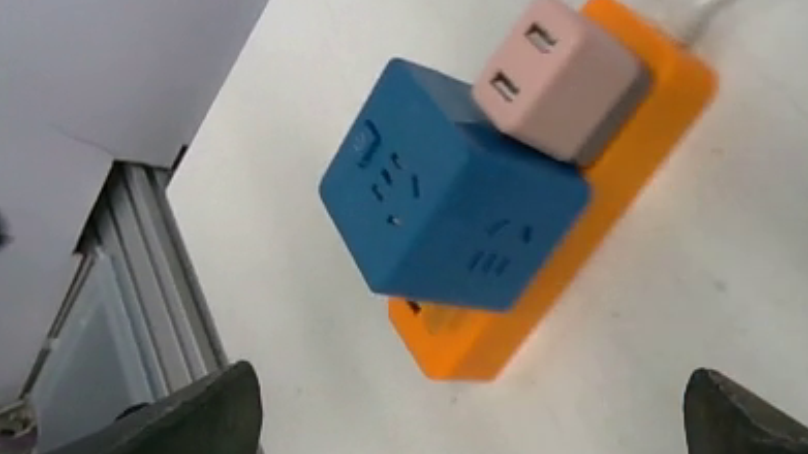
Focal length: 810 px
With the gripper at the image centre, which of its sides is more likely to bump the orange strip, right or left? right
Would a rightward swipe starting at the blue plug at pixel (455, 201), as seen by the camera, head toward the orange strip? yes
Would the pink plug at pixel (556, 75) survive a crop that discards the left half of the image? yes
